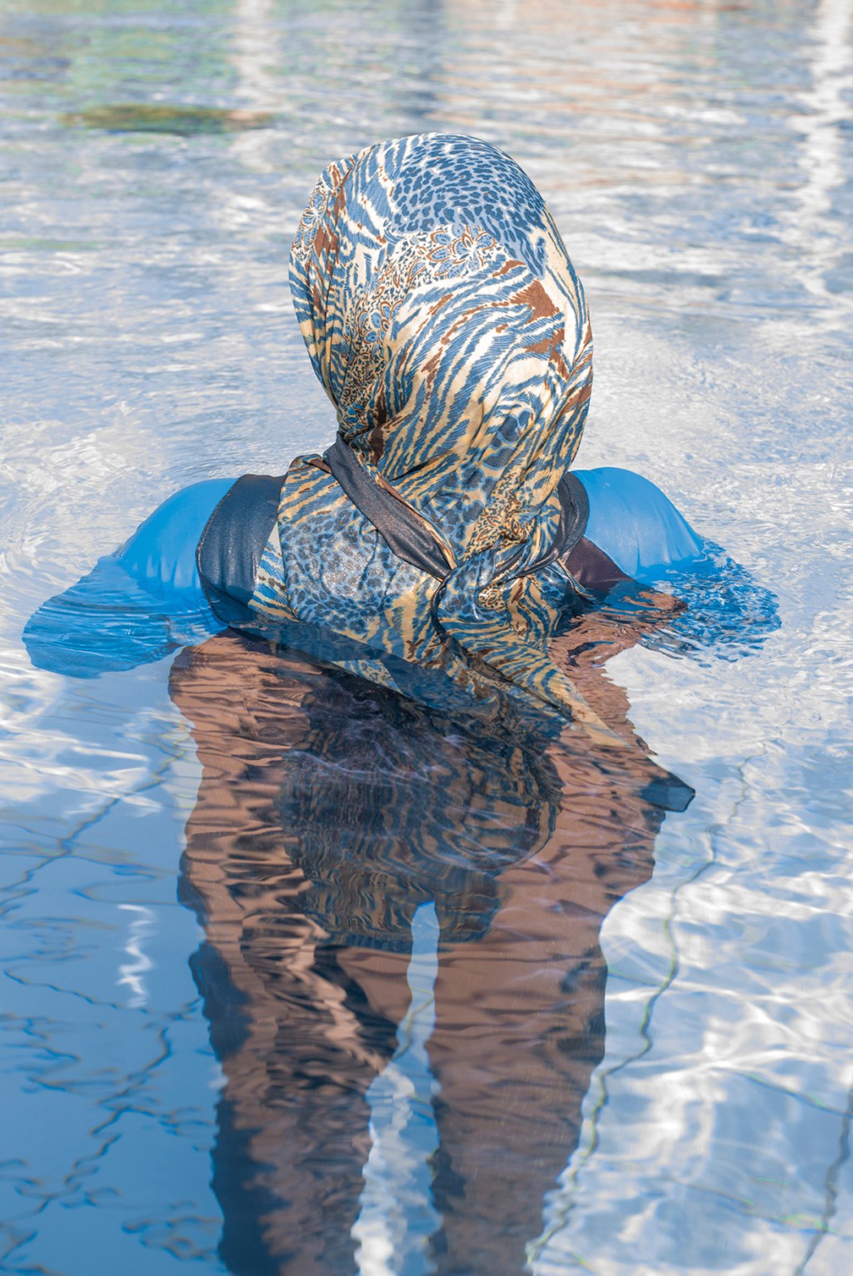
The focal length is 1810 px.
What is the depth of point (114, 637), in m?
1.624
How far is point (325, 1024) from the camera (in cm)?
124.9
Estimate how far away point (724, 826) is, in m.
1.507
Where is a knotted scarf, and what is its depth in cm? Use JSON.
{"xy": [436, 409], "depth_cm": 133.9}
